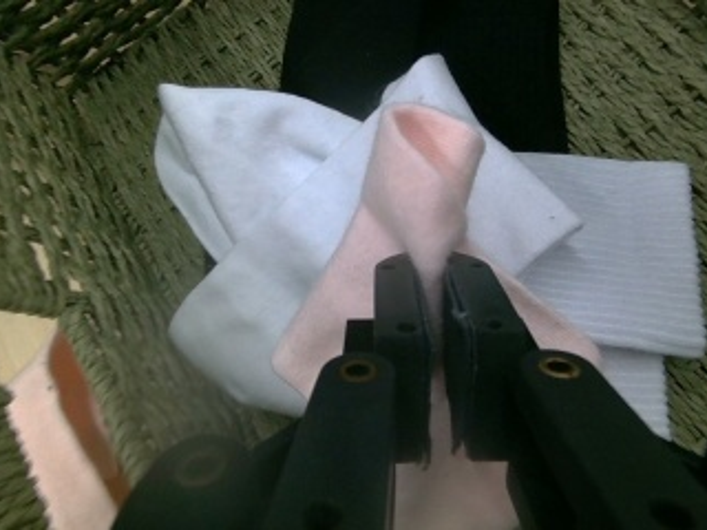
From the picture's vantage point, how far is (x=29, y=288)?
5.44 inches

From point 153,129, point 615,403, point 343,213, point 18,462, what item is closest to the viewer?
point 615,403

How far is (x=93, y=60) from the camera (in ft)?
0.792

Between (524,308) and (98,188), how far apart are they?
191 millimetres

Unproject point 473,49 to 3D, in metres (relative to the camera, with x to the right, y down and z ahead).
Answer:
(0.049, -0.088, 0.192)

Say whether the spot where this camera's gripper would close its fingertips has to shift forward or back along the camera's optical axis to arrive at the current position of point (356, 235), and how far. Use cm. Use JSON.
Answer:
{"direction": "forward", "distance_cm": 1.8}

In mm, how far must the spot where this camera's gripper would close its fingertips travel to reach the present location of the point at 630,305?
82

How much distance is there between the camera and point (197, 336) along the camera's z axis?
0.594 ft

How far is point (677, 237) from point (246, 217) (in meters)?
0.152

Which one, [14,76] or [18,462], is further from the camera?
[14,76]

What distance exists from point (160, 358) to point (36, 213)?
0.206ft

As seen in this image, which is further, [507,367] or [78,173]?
[78,173]

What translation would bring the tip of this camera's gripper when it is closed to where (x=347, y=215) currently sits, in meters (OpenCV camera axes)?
(-0.018, -0.024, 0.063)

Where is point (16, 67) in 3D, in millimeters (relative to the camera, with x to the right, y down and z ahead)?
(-145, -85, 216)

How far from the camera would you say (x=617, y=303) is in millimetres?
150

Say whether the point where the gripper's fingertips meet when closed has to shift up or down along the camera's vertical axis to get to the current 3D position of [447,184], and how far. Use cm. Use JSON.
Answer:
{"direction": "up", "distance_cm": 2.5}

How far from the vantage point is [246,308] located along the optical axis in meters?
0.180

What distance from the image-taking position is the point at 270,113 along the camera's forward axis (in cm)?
18.7

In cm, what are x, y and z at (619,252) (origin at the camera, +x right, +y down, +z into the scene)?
(8.9, -0.4, 15.5)

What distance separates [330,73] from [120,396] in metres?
0.140

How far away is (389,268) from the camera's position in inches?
4.18

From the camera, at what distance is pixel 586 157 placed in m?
0.169

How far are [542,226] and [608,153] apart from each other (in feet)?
0.211

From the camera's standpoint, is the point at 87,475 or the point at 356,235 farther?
the point at 87,475

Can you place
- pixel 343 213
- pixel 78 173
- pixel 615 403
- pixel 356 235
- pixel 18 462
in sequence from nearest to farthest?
pixel 615 403 → pixel 18 462 → pixel 356 235 → pixel 343 213 → pixel 78 173

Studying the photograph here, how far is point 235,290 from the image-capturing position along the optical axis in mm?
181
